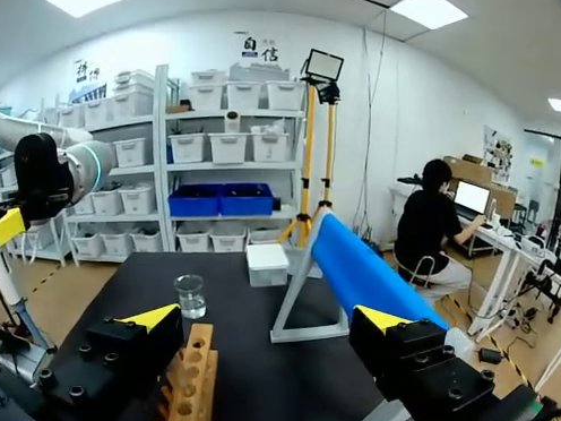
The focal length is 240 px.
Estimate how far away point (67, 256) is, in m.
2.09
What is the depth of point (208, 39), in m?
1.83
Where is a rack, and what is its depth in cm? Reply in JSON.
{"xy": [188, 396], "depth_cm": 23.5}
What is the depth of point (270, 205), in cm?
190.6
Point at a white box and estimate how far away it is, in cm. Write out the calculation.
Location: (268, 260)
Opposite edges: (247, 266), (289, 263)
Size in the image = sqrt((289 - 247)^2 + (266 - 263)^2) = 42 px
Actual size ≈ 10.8 cm
Distance from the camera = focal length * actual size / size in the image = 240 * 10.8 / 42 = 61.7 cm
